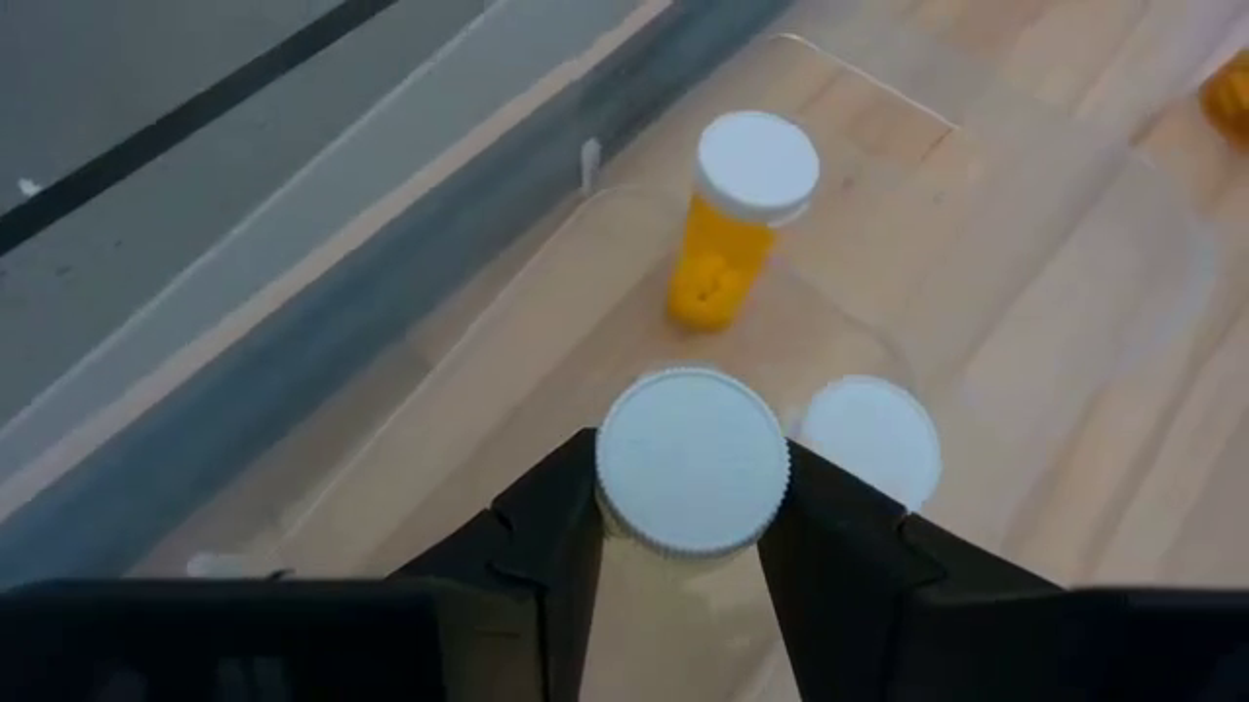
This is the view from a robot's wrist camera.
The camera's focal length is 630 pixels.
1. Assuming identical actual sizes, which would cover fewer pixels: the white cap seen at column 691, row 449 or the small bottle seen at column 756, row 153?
the small bottle
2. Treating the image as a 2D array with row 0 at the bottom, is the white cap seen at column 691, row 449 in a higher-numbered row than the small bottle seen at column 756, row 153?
no
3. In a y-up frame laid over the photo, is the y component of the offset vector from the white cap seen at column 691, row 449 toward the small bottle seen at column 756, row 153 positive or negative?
positive
